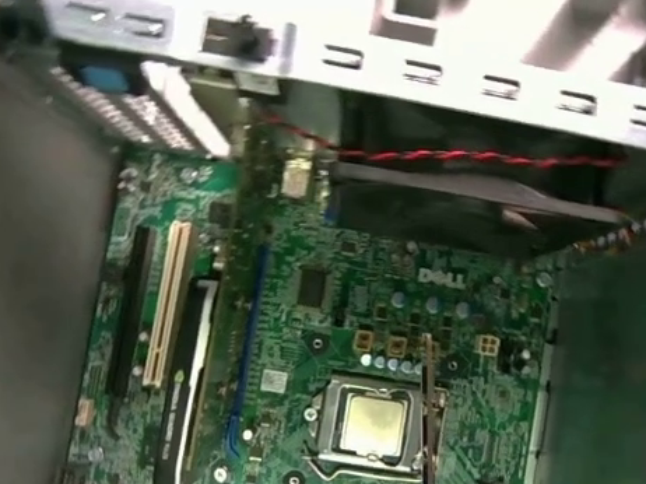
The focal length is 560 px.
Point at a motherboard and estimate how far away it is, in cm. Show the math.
Location: (248, 431)
Edge pixels: (88, 349), (529, 440)
Size in the image = √((529 - 88)² + (440 - 349)²) = 450 px
Real size ≈ 24.4 cm
Depth = focal length · real size / size in the image = 560 · 24.4 / 450 = 30.4 cm
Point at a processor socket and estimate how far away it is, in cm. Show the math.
Location: (372, 417)
Edge pixels: (366, 469), (376, 379)
Size in the image = √((376 - 366)² + (469 - 379)²) = 91 px
Real size ≈ 4.9 cm
Depth = focal length · real size / size in the image = 560 · 4.9 / 91 = 30.2 cm
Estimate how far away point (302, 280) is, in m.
0.302
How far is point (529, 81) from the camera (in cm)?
15.3
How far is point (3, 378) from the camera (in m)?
0.233
